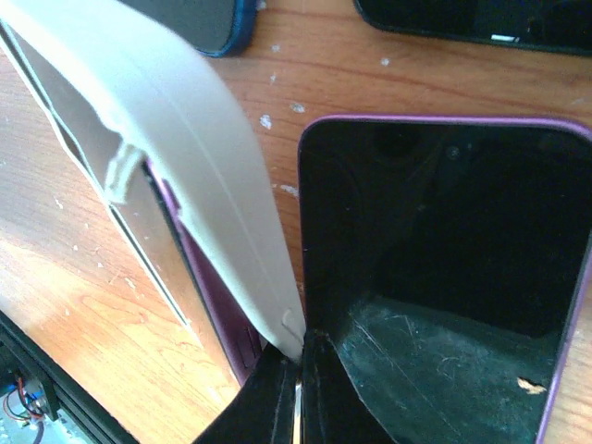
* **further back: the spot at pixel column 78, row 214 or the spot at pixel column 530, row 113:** the spot at pixel column 78, row 214
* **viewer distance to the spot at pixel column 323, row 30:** 3.9 inches
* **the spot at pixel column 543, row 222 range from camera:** 2.9 inches
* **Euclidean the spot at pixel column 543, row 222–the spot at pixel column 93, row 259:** 9.7 inches
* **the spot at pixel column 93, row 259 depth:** 9.3 inches
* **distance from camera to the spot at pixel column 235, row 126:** 2.7 inches
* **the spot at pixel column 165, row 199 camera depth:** 2.6 inches
